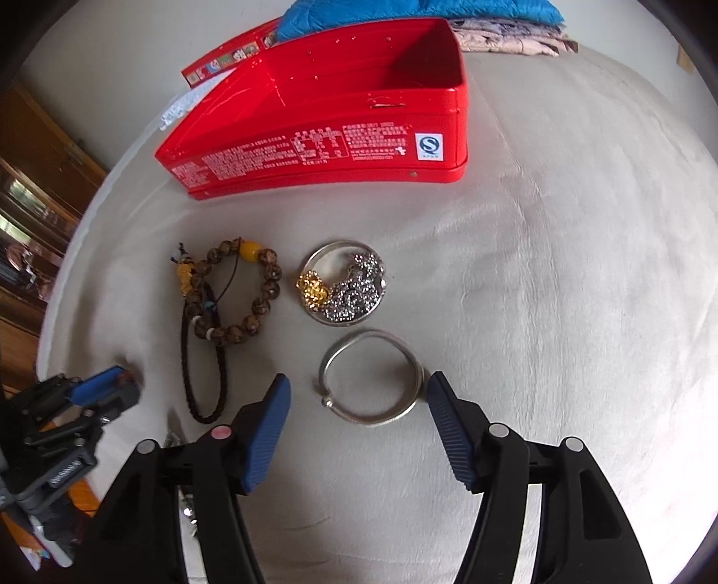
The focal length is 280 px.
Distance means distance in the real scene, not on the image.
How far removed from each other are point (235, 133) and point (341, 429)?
0.19m

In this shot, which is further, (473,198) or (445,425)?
(473,198)

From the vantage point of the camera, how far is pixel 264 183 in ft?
0.61

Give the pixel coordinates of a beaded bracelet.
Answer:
(238, 292)

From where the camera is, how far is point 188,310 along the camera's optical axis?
0.16 metres

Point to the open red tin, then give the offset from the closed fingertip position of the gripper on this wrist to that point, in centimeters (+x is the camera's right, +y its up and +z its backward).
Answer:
[323,148], offset (-2.3, 13.3, -2.0)

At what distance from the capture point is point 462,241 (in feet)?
0.46

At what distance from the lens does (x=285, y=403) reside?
108mm

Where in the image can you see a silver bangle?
[373, 378]

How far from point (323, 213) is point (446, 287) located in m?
0.09

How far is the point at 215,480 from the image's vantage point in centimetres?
5.2

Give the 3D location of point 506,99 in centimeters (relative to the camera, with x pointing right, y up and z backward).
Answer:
(14.1, 19.7, -17.8)

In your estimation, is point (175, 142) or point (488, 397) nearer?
point (488, 397)

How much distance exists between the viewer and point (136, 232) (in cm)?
24.4

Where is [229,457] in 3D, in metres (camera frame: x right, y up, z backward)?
(-0.037, -0.043, -0.064)

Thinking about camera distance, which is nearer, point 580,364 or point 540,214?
point 580,364

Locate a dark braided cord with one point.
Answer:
(204,373)

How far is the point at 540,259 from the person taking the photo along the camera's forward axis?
0.410 feet

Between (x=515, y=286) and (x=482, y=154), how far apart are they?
0.10 metres

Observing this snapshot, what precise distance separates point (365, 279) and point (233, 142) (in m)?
0.13

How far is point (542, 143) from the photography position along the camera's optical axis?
0.496 ft
